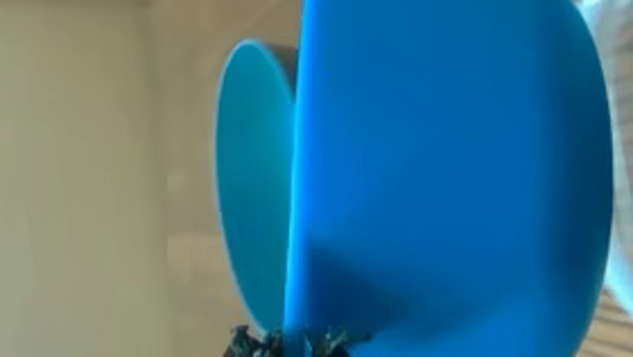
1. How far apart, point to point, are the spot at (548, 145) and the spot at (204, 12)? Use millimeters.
about 813 millimetres
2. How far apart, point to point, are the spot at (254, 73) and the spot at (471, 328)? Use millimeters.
about 363 millimetres
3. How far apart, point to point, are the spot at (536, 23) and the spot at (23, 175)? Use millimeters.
about 1075 millimetres
